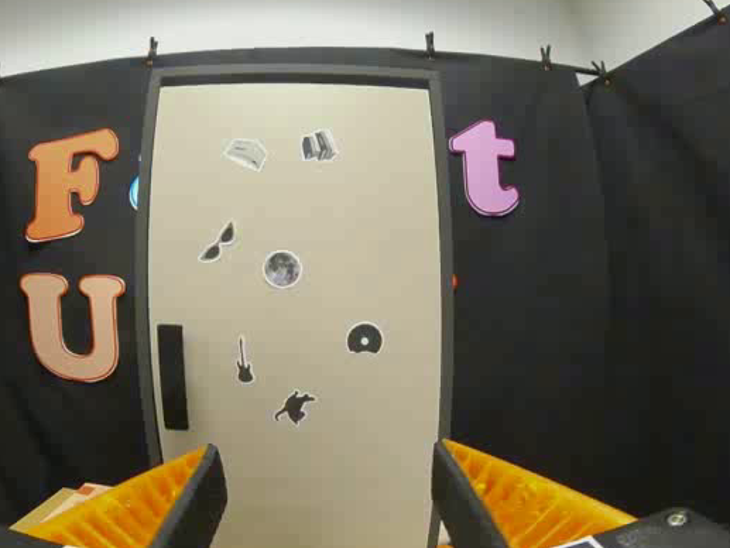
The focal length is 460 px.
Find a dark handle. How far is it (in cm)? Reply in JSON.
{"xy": [172, 374], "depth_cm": 48.9}
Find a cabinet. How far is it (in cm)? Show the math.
Location: (295, 326)
Endpoints: (137, 325), (449, 325)
Span in pixels = 449 - 137 = 312 px
Physical span ~ 36.7 cm
Depth = focal length * physical span / span in pixels = 460 * 36.7 / 312 = 54.1 cm
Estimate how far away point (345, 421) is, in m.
0.518
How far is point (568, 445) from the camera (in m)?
1.015
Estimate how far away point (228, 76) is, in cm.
53.3
